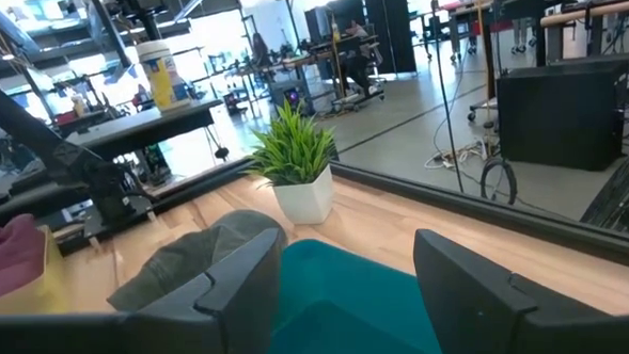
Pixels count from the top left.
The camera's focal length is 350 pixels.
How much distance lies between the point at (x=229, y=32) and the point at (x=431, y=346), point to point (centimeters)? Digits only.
503.3

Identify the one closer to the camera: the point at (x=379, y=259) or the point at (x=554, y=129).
point at (x=379, y=259)

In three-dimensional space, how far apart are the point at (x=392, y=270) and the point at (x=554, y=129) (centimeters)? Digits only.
229.7

